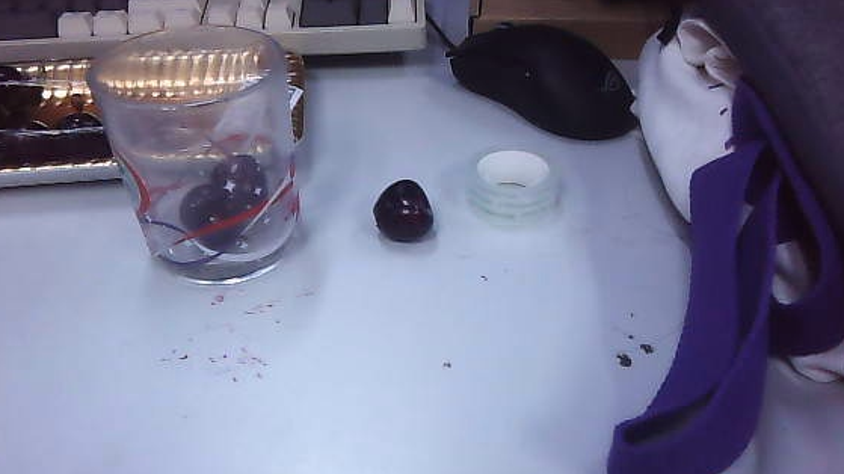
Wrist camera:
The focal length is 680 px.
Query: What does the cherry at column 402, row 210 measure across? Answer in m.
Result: 0.028 metres
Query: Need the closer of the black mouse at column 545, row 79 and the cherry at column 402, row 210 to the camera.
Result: The cherry
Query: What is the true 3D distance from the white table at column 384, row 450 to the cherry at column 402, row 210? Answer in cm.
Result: 12.2 centimetres
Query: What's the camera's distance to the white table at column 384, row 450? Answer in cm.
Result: 24.4 centimetres
